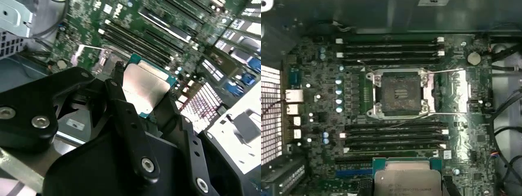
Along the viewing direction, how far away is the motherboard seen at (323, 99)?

34.9cm

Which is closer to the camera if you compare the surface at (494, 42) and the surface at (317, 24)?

the surface at (317, 24)

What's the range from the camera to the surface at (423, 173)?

14.9cm

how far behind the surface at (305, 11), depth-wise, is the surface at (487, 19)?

5.3cm

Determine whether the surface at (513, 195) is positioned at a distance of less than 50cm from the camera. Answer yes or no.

yes

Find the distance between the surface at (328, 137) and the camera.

34.8cm

